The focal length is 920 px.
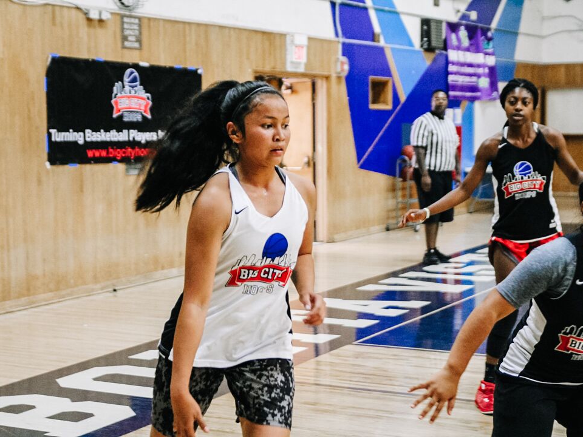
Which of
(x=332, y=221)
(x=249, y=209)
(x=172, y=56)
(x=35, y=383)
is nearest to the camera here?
(x=249, y=209)

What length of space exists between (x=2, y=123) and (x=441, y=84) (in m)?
8.57

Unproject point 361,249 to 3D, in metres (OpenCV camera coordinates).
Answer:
(0.85, 0.38, 11.16)

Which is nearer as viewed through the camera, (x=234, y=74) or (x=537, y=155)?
(x=537, y=155)

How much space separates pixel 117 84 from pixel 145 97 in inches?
15.5

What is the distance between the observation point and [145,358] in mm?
5953

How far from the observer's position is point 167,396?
9.10 ft

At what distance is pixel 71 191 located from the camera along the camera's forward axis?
8.20m

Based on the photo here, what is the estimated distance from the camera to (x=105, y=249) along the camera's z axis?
338 inches

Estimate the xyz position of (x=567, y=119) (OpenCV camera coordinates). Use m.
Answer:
(5.51, -1.97, 18.32)

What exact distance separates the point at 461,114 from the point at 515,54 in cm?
298

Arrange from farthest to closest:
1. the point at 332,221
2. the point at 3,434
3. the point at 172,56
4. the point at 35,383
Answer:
1. the point at 332,221
2. the point at 172,56
3. the point at 35,383
4. the point at 3,434

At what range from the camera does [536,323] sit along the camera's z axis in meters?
2.89

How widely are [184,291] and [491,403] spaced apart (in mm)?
2545

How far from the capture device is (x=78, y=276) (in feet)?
27.2

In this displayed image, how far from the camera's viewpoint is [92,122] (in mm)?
8360

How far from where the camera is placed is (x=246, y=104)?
2804 millimetres

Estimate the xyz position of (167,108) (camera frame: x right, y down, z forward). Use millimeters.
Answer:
(-1248, -1108, 9198)

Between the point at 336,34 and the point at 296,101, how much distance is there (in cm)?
101

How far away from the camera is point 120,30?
8603 mm

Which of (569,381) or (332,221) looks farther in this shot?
(332,221)

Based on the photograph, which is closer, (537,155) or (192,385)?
(192,385)

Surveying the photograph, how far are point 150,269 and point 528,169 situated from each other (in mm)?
5054
